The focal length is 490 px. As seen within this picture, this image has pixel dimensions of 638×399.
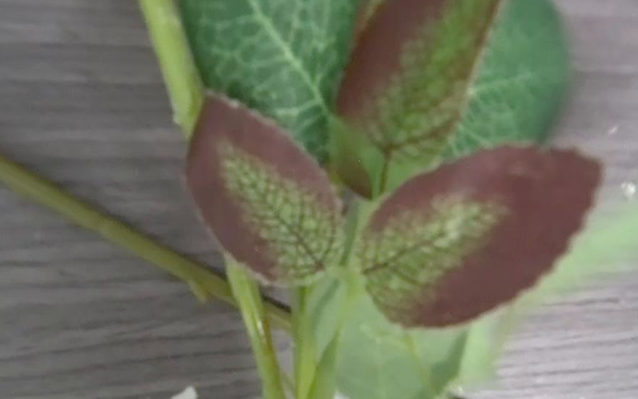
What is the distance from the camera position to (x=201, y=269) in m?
0.103

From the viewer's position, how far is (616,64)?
5.04 inches

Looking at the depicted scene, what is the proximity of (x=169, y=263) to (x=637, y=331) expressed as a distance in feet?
0.406

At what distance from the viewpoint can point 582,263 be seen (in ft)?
0.421

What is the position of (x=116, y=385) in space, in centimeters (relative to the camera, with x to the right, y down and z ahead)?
(-4.4, 3.8, 10.0)

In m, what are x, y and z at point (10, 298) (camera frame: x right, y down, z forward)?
(-0.063, 0.019, 0.094)

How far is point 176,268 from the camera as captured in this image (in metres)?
0.102

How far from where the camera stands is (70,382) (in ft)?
0.320

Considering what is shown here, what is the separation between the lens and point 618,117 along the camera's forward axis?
129 mm

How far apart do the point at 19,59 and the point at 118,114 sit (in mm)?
20

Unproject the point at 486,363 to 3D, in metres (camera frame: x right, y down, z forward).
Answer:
(0.042, 0.039, 0.123)

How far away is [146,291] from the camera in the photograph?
0.331 ft

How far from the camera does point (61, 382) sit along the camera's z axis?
9.7 centimetres

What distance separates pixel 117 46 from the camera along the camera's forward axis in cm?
9.8
